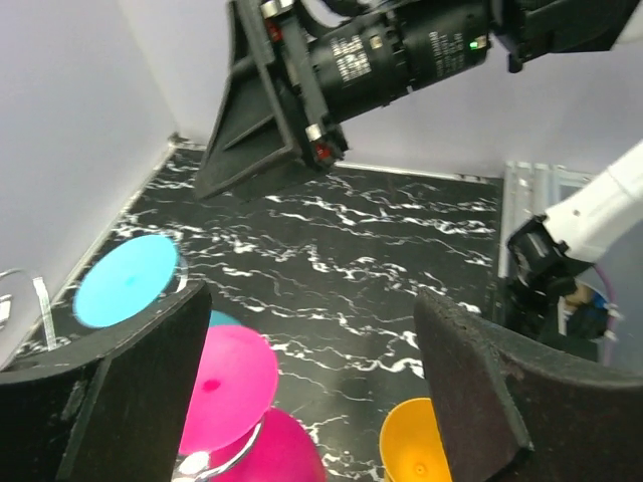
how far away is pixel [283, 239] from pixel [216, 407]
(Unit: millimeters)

Best guess: 509 mm.

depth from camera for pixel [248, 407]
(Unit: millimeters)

Approximately 198 mm.

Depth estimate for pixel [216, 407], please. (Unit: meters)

It's 0.203 m away.

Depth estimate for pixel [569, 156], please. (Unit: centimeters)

Somewhere near 68.7 cm.

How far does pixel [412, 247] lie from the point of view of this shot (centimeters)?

65.5 cm.

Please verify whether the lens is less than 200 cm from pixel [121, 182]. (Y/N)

Y

